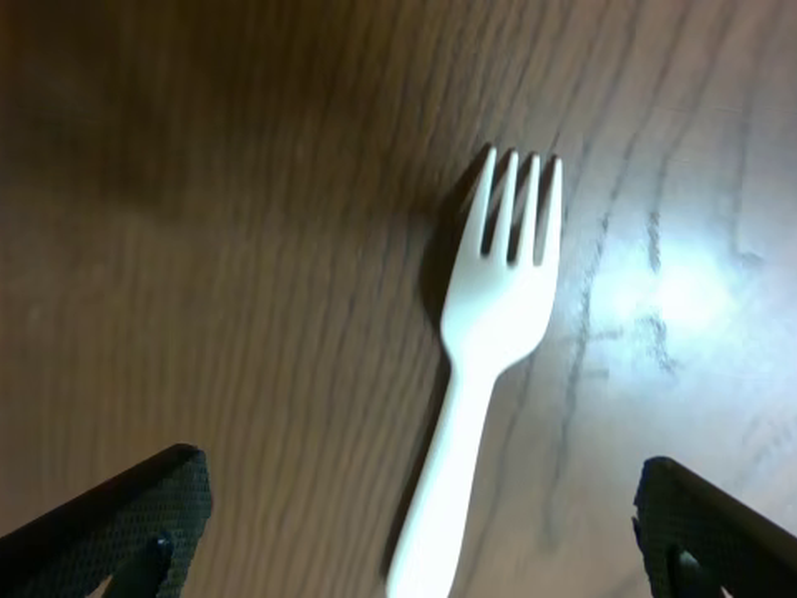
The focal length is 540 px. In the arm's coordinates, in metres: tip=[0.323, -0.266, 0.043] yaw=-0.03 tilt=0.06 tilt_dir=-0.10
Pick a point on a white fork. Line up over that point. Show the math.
White fork: at (493, 324)
Going straight down, the gripper lands at: (406, 344)
Gap right in the picture ≈ 0.021 m
Gap up in the picture ≈ 0.012 m
Picture right, in the arm's axes = (cos(yaw), sin(yaw)) = (cos(-0.03), sin(-0.03)) = (1.000, -0.030)
Picture up, in the arm's axes = (-sin(yaw), cos(yaw)) = (0.030, 1.000)
Move = gap right × picture right + gap up × picture up = 0.021 × (1.000, -0.030) + 0.012 × (0.030, 1.000) = (0.021, 0.011) m
Target = tip + move = (0.323, -0.266) + (0.021, 0.011) = (0.344, -0.255) m
Length of the move = √(0.021² + 0.011²) = 0.024 m
Already lined up (within 0.02 m)? 0.024 ≥ 0.02, so no
